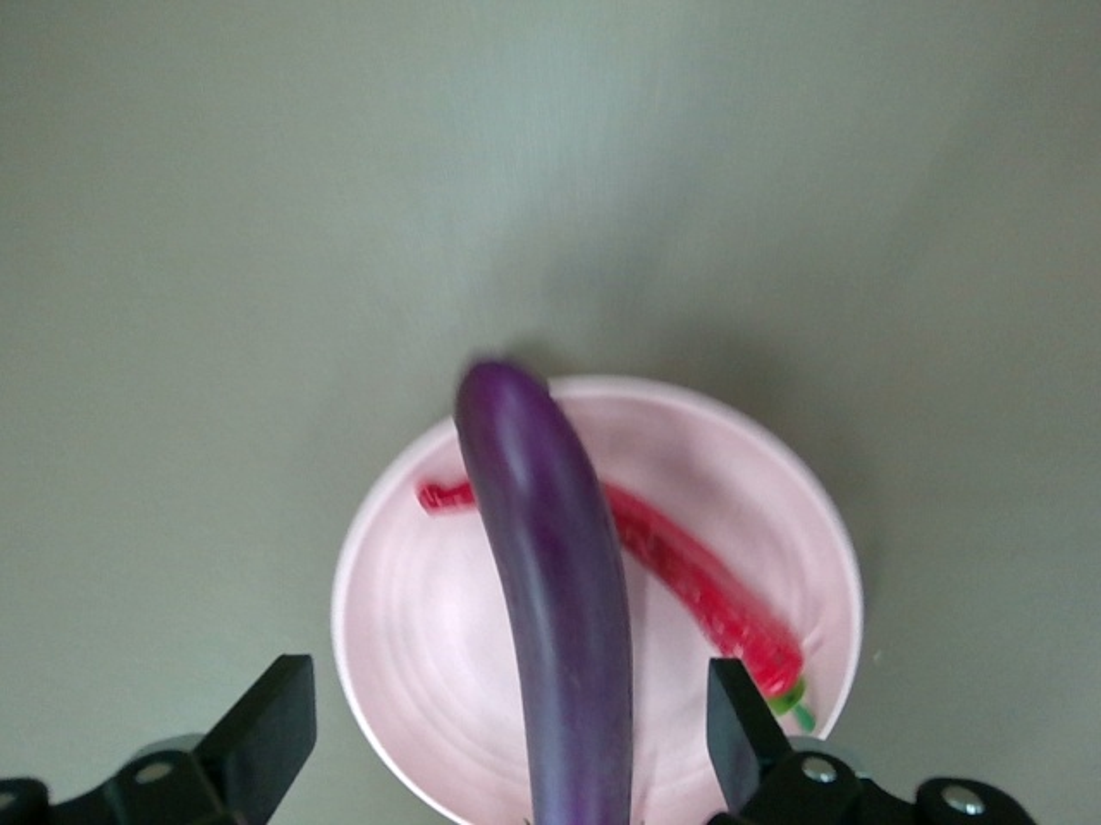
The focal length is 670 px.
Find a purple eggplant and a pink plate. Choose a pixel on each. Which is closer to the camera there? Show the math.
Purple eggplant: pixel (534, 476), depth: about 20.4 cm
Pink plate: pixel (422, 640), depth: about 27.3 cm
Comparison: 20.4 < 27.3
Closer to the camera: purple eggplant
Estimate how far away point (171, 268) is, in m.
0.251
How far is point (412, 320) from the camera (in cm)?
25.2
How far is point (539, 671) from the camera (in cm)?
21.7
